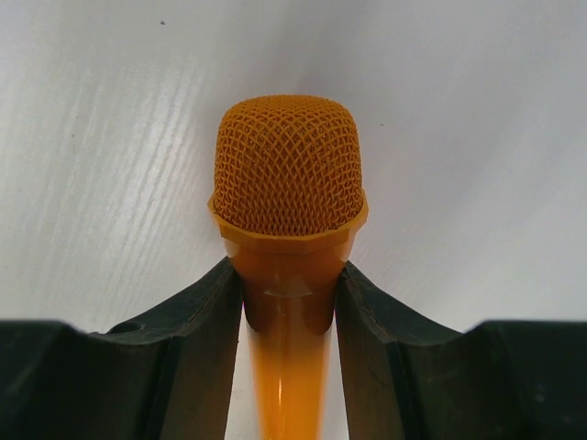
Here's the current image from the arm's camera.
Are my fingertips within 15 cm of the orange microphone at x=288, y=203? Yes
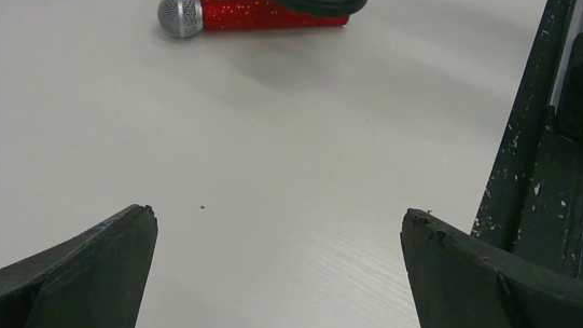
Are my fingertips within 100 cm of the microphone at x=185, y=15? Yes
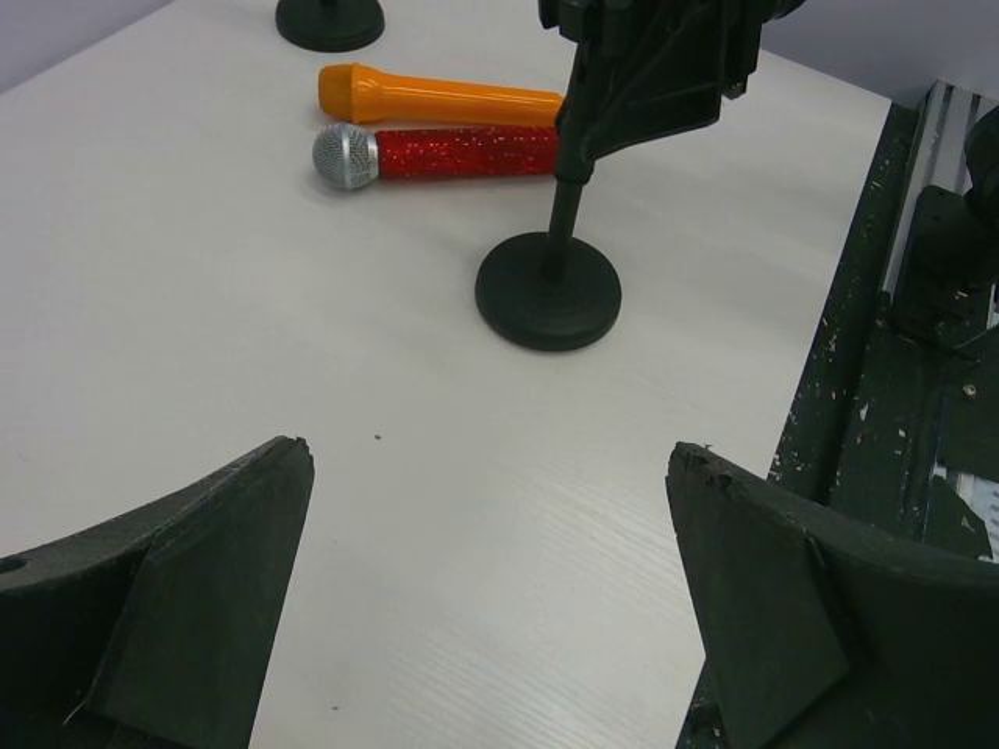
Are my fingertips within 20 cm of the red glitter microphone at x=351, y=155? No
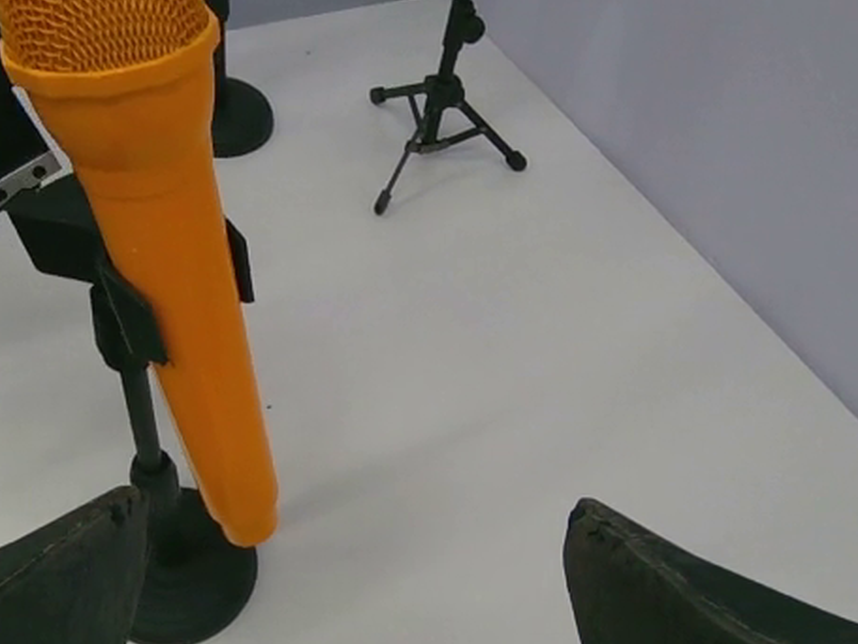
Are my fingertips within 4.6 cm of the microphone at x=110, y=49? No
